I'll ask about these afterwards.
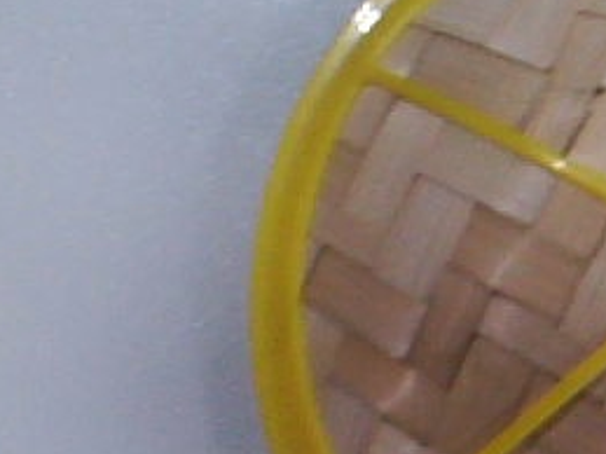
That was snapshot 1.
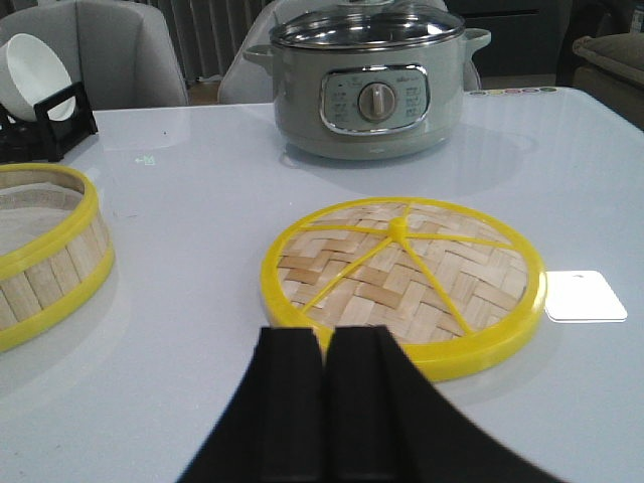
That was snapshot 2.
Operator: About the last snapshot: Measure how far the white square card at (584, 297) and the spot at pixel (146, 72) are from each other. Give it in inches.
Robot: 33.5 inches
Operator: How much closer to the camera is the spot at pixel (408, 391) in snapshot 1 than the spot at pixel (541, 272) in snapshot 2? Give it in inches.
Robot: 4.2 inches
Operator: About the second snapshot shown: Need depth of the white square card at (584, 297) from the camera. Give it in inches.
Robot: 14.5 inches
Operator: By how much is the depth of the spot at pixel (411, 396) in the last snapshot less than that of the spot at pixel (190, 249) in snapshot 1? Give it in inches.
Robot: 8.9 inches
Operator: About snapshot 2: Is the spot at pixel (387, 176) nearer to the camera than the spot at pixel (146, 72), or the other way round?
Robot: The spot at pixel (387, 176)
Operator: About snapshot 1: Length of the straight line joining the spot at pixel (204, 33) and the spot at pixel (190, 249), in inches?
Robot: 2.4 inches
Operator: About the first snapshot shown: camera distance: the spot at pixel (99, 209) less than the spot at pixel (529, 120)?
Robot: No
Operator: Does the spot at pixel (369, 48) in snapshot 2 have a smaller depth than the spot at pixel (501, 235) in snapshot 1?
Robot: No
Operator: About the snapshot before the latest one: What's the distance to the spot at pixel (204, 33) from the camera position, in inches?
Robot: 12.7 inches
